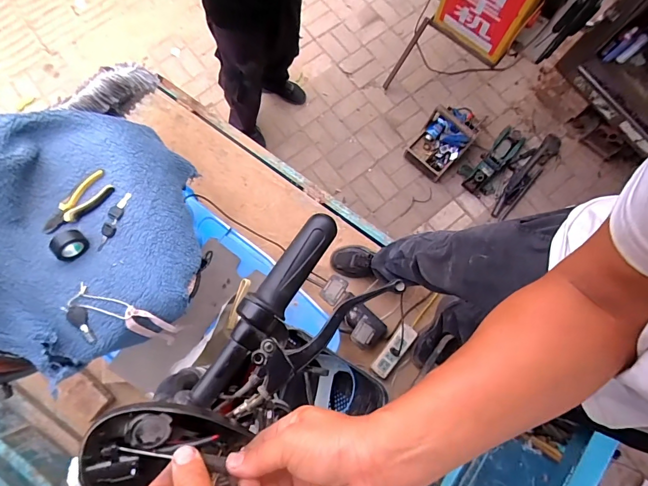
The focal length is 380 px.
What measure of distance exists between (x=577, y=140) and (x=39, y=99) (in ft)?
9.069

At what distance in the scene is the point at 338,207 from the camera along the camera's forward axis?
1.351 m

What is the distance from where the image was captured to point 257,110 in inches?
70.28

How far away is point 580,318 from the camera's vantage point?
0.969ft

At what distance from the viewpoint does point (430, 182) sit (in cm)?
191.4

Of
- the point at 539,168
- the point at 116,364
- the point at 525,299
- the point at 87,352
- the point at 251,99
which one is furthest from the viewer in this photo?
the point at 539,168

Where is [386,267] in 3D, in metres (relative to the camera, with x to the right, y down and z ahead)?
(0.188, 0.075, 1.150)

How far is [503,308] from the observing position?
1.070 feet

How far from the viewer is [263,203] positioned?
1.345 meters

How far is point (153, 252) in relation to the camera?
2.352ft

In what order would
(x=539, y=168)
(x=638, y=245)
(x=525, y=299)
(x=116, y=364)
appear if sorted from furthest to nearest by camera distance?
(x=539, y=168)
(x=116, y=364)
(x=525, y=299)
(x=638, y=245)

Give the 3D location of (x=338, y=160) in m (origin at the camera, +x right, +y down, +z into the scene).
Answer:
(0.076, -0.424, 1.952)

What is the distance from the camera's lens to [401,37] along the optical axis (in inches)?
80.18

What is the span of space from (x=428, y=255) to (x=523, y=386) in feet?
1.864

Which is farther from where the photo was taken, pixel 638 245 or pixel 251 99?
pixel 251 99

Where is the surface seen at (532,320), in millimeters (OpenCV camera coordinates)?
(168, 62, 306)

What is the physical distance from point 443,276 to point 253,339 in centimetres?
52.7

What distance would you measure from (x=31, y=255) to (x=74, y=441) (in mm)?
749

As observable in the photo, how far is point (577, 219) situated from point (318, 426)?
17.69 inches

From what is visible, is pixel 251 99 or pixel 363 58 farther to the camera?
pixel 363 58

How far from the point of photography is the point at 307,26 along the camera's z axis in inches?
76.64

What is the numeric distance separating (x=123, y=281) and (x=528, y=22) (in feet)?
5.482
